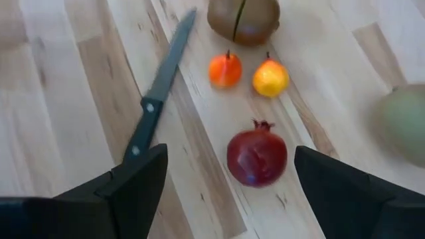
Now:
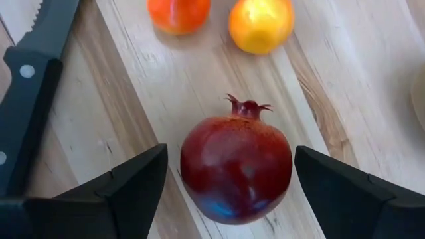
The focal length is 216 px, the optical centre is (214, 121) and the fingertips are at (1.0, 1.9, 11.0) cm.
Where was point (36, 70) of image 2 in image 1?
[154, 107]
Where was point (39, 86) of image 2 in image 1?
[155, 116]
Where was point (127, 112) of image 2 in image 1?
[196, 130]
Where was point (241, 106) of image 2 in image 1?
[259, 124]
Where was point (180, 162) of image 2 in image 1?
[227, 154]
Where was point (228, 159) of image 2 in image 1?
[251, 149]
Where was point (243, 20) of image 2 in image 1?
[259, 79]
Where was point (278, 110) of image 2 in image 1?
[284, 129]
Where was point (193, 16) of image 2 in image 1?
[233, 78]
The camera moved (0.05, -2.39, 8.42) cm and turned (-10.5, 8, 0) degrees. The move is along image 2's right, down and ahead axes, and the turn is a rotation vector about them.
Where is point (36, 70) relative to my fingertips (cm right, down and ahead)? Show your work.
Match in image 1: (154, 107)
Lens distortion: small
With the camera's turn undone = (154, 107) rotated by (10.5, -8, 0) degrees = (117, 64)
Shift in x = 117 - 36 = 81 px
Pixels from centre = 117 - 214 = -97 px
Depth = (focal length × move right - pixels from centre × move ahead) / shift = (216 × 0.05 - (-97) × 8.42) / 81 = (10.8 - (-816.74)) / 81 = 827.54 / 81 = 10.2 cm
Right of the camera = (x - centre x) × depth / focal length = (36 - 214) × 10.2 / 216 = -8.4 cm
Down from the camera = (y - centre y) × depth / focal length = (70 - 121) × 10.2 / 216 = -2.4 cm
From the fingertips = (right, down, depth) - fingertips = (-8.4, -2.4, 10.2) - (1.0, 1.9, 11.0) = (-9.4, -4.3, -0.8) cm
Between the fingers? no
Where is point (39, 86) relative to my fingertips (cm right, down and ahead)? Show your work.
Match in image 1: (155, 116)
Lens distortion: small
With the camera's turn undone = (155, 116) rotated by (10.5, -8, 0) degrees = (119, 74)
Shift in x = 119 - 39 = 80 px
Pixels from centre = 119 - 214 = -95 px
Depth = (focal length × move right - pixels from centre × move ahead) / shift = (216 × 0.05 - (-95) × 8.42) / 80 = (10.8 - (-799.9)) / 80 = 810.7 / 80 = 10.1 cm
Right of the camera = (x - centre x) × depth / focal length = (39 - 214) × 10.1 / 216 = -8.2 cm
Down from the camera = (y - centre y) × depth / focal length = (86 - 121) × 10.1 / 216 = -1.6 cm
From the fingertips = (right, down, depth) - fingertips = (-8.2, -1.6, 10.1) - (1.0, 1.9, 11.0) = (-9.2, -3.5, -0.9) cm
Between the fingers? no
